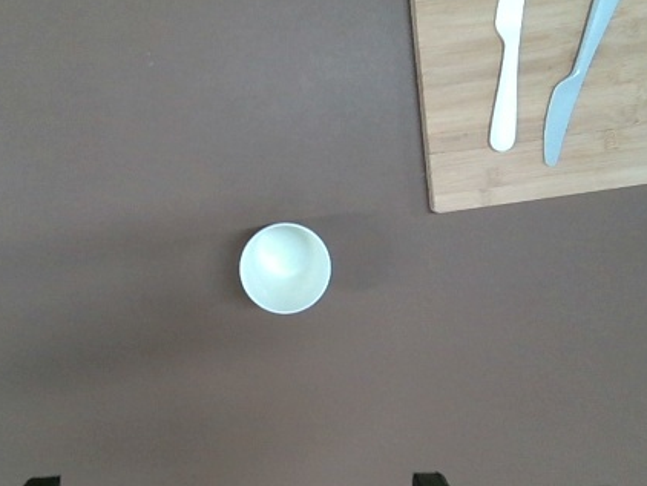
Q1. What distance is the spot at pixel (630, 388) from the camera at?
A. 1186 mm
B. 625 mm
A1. B.

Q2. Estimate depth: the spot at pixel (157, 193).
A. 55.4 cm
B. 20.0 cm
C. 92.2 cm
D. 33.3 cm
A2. A.

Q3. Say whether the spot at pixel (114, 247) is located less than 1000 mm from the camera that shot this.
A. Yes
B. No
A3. A.

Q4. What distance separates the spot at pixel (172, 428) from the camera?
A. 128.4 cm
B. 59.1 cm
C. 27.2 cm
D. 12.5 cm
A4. B.

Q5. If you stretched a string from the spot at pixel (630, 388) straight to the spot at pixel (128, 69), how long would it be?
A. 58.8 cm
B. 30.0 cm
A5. A.

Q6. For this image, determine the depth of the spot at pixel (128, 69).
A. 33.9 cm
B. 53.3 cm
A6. B.

